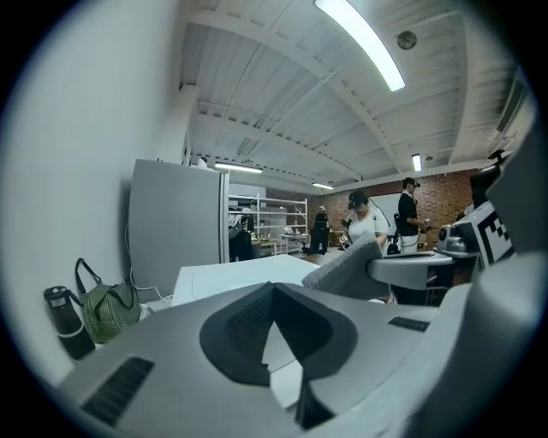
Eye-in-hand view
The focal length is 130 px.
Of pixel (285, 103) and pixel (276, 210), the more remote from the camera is pixel (276, 210).
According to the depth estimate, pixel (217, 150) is 354 cm from the camera.
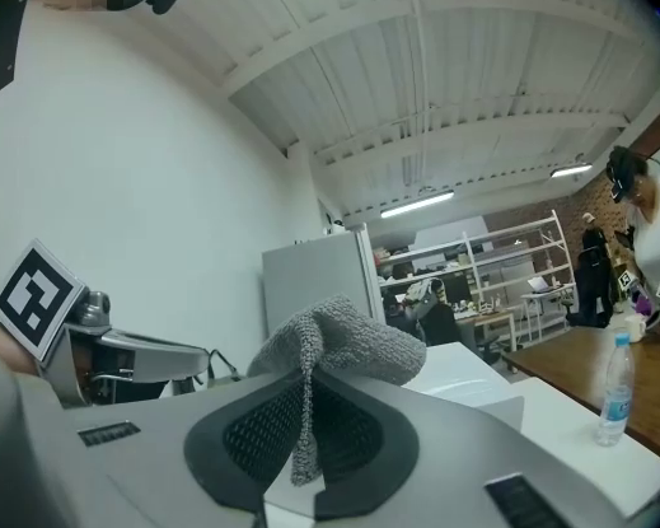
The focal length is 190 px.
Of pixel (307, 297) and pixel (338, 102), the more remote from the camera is pixel (338, 102).
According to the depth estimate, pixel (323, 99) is 178 cm from the camera.
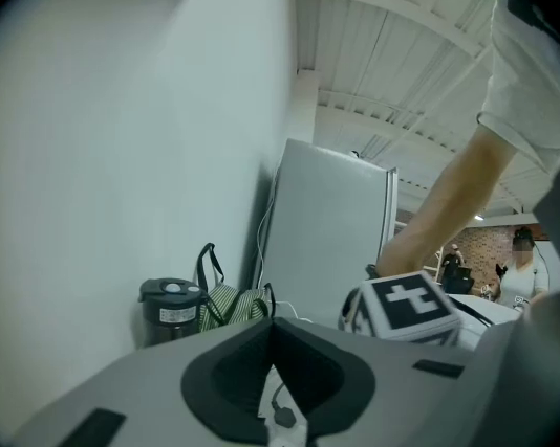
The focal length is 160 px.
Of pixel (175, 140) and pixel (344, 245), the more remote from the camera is pixel (344, 245).
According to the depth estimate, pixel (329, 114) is 241 cm from the camera.
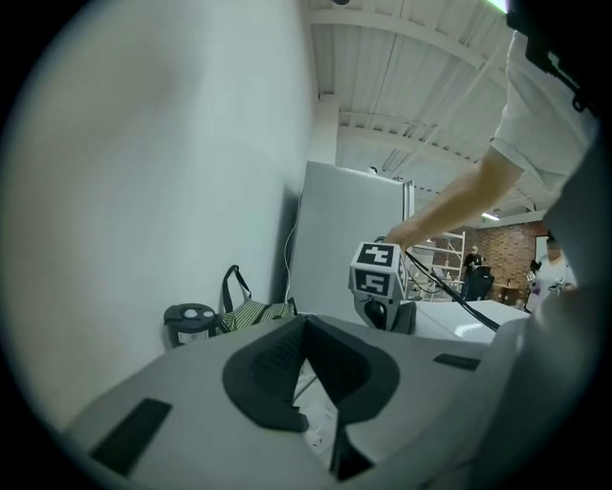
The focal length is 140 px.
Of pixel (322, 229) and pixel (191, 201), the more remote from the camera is pixel (322, 229).
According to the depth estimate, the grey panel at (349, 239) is 73 cm from the camera.
